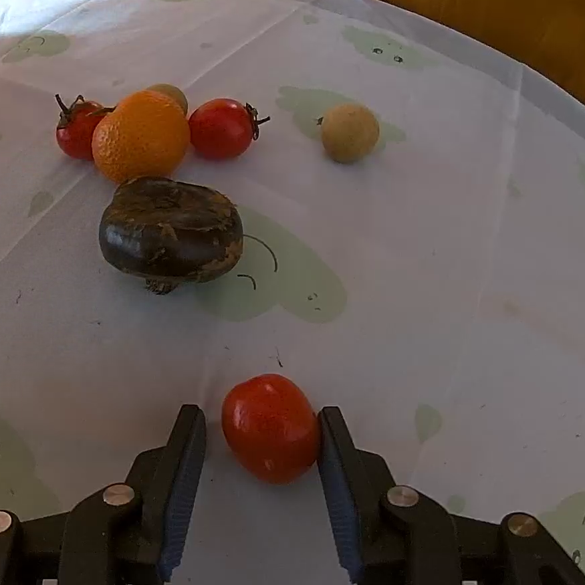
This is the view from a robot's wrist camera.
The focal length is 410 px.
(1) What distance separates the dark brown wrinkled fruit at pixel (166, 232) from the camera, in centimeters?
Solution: The dark brown wrinkled fruit at pixel (166, 232) sits about 12 centimeters away.
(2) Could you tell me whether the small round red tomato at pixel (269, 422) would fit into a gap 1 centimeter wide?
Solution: No.
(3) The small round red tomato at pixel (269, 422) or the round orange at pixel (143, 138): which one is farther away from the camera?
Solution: Farther: the round orange
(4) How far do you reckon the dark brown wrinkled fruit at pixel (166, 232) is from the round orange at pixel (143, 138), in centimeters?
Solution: I get 5 centimeters.
